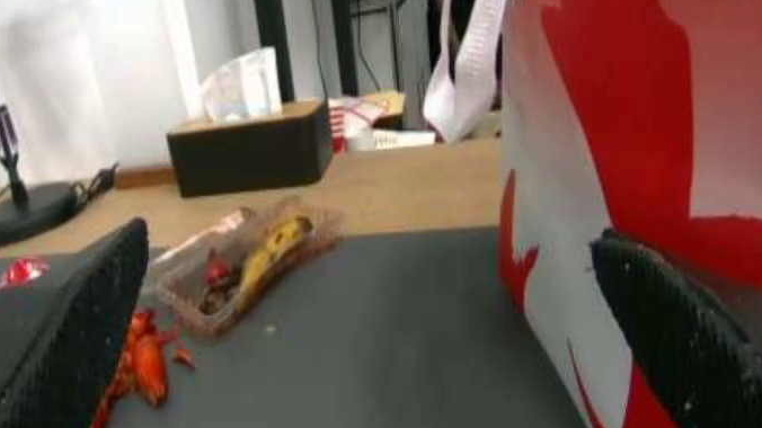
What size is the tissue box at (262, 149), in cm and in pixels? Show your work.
Physical size ≈ 23.7 cm
Endpoints: (173, 164), (330, 138)
Size in the image = √((330 - 173)² + (164 - 138)²) = 159 px
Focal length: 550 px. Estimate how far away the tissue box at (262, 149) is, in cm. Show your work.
Distance = focal length · physical size / size in the image = 550 · 23.7 / 159 = 82.0 cm
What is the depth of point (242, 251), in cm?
58.8
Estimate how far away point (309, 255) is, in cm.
59.8
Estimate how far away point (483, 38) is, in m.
0.22
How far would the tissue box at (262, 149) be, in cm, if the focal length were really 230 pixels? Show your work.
Distance = focal length · physical size / size in the image = 230 · 23.7 / 159 = 34.3 cm
